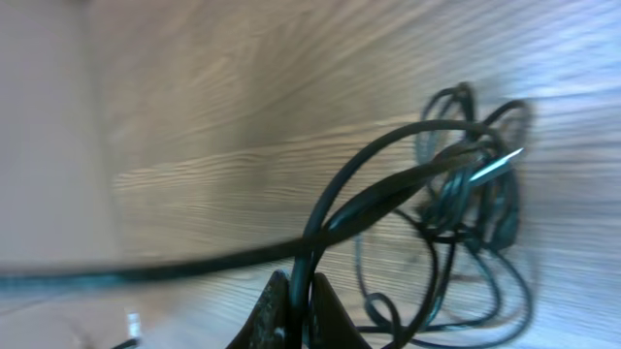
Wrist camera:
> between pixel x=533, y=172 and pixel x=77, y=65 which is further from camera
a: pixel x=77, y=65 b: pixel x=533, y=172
a
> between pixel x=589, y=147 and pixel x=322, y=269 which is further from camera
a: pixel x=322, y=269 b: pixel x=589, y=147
a
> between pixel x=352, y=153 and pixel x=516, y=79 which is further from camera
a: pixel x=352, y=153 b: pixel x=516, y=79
a
